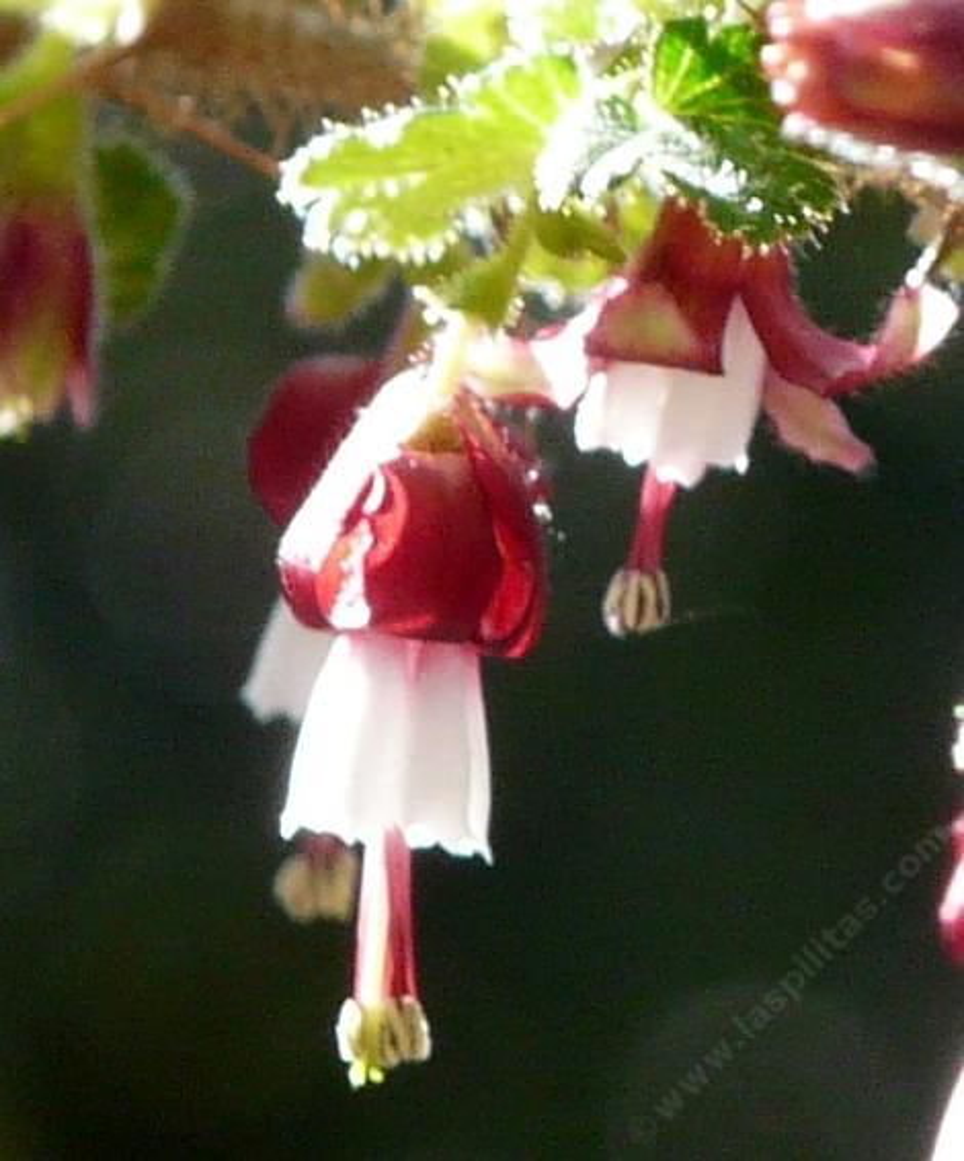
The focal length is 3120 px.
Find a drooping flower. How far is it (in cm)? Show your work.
Position in the image: (396, 643)
Edges: (378, 1079), (403, 372)
Apparent size = √((403 - 378)² + (1079 - 372)²) = 707 px
Physical size ≈ 2.2 cm
Distance from the camera = focal length × physical size / apparent size = 3120 × 2.2 / 707 = 9.7 cm
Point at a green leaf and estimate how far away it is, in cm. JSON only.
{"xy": [429, 163], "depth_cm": 8.8}
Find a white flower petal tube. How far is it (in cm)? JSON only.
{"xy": [394, 747], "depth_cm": 9.6}
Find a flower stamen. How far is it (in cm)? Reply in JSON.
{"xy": [384, 971], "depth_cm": 9.6}
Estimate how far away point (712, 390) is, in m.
0.101
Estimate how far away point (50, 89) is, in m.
0.099
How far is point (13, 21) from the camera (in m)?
0.102
